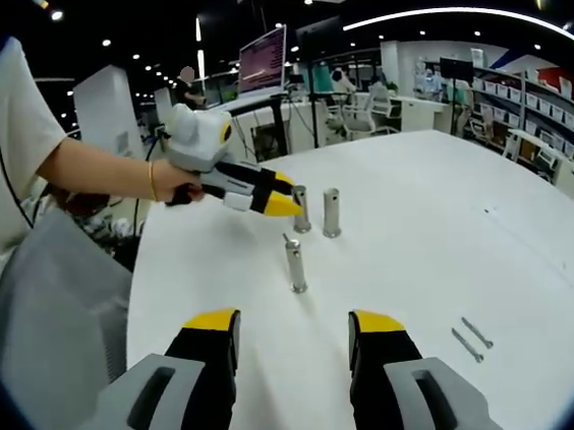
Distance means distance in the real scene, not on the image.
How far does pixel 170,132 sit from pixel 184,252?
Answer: 176 mm.
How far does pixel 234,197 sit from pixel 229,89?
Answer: 5592 mm.
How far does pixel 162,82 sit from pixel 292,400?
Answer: 6196 mm.
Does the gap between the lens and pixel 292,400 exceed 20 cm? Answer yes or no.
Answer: No.
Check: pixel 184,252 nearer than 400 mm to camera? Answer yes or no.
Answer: Yes.
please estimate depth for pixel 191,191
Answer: 266 mm.
